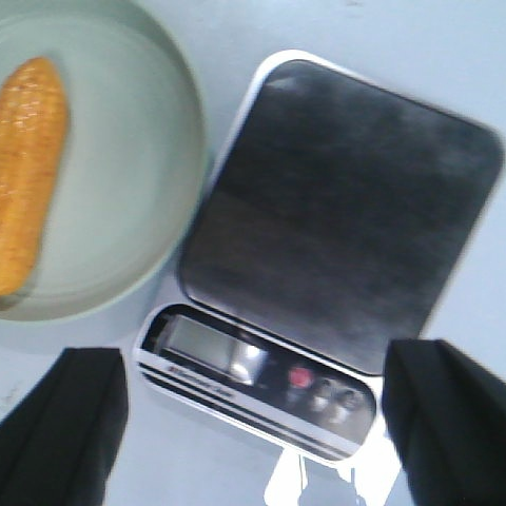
**Question:** Distance of the scale from the lens? Answer in mm.
**Answer:** 277 millimetres or so.

**Question:** Can I get the width of the scale? Answer in mm.
**Answer:** About 134 millimetres across.

**Question:** How big is the scale along its longest side? Answer in mm.
**Answer:** Roughly 201 millimetres at its longest.

